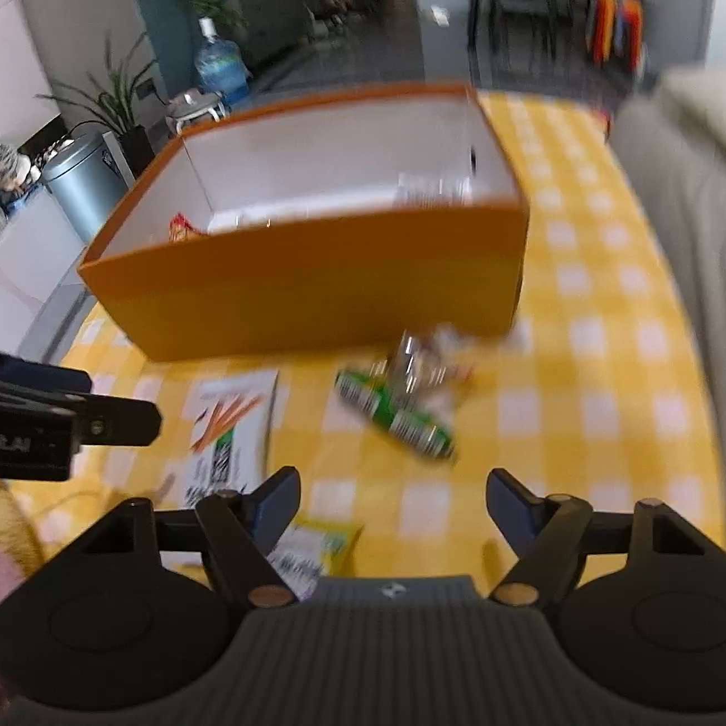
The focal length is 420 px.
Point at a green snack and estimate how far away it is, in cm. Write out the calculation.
Position in the image: (418, 429)
Edges: (337, 375), (452, 454)
Apparent size = sqrt((452 - 337)**2 + (454 - 375)**2) = 140 px
Physical size ~ 8.7 cm
Depth = focal length * physical size / apparent size = 420 * 8.7 / 140 = 26.1 cm
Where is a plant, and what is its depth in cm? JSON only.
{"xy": [110, 106], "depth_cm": 120.0}
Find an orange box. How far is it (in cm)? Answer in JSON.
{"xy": [368, 215], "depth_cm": 20.4}
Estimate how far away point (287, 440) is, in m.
0.267
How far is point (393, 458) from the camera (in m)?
0.253
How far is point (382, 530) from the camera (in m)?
0.229
